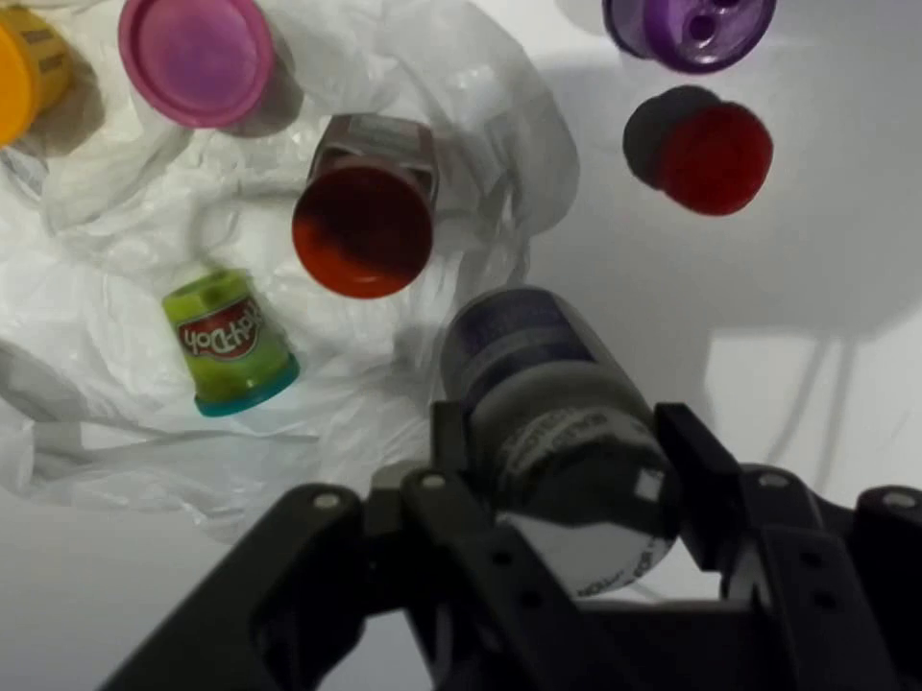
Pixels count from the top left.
Q: Does the red ball exceed the width that fits between gripper fingers opened to 3cm? Yes or no?
A: Yes.
Q: Which side of the image would the purple cup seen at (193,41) move toward on its way to the red ball, the left or the right?
A: Right.
Q: Answer down or up: on screen, which way is the purple cup from the red ball?
A: Up.
